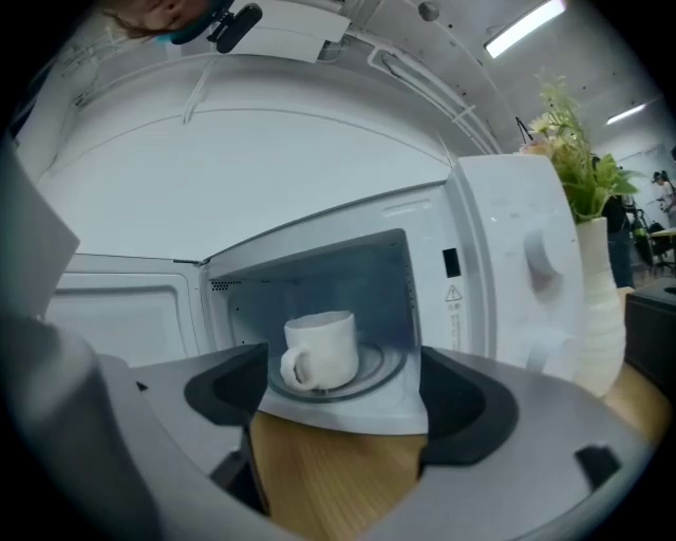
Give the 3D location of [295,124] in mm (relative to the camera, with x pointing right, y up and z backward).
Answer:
(-309, 994, -840)

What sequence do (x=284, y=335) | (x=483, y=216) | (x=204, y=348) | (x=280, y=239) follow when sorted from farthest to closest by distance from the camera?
(x=284, y=335), (x=204, y=348), (x=280, y=239), (x=483, y=216)

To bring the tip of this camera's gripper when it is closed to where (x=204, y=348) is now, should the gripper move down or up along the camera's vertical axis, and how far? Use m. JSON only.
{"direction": "down", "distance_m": 0.068}

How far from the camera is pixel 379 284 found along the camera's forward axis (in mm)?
390

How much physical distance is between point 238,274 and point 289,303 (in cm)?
22.7

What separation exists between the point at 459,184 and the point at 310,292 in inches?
16.29

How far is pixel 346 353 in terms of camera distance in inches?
7.38

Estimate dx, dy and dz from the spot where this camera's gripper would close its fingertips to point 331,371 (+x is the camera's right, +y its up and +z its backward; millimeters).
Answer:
(-5, -71, -69)

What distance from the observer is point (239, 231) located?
620mm

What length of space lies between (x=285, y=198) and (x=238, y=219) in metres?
0.250

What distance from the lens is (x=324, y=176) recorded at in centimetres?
84.7

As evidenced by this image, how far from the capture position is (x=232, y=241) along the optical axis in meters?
0.604

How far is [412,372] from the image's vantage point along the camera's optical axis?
0.182m

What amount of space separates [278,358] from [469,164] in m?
0.404

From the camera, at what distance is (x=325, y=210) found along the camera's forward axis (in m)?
0.146

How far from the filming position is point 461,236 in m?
0.103

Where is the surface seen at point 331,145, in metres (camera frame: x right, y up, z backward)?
(-0.064, 0.843, -0.918)

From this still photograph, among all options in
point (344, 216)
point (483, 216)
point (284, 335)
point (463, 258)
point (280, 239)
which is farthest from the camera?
point (284, 335)

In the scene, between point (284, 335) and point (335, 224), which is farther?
point (284, 335)

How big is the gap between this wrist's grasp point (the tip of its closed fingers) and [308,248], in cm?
9.0

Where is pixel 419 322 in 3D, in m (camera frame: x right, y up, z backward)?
(0.067, -0.045, -0.123)

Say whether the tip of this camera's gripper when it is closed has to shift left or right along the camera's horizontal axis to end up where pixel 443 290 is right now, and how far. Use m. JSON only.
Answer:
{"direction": "right", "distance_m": 0.089}

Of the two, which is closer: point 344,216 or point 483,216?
point 483,216

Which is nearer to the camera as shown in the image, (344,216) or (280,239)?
(344,216)

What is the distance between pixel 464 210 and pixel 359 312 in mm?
351

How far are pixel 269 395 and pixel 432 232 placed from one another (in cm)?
27.6

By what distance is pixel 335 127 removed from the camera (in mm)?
977
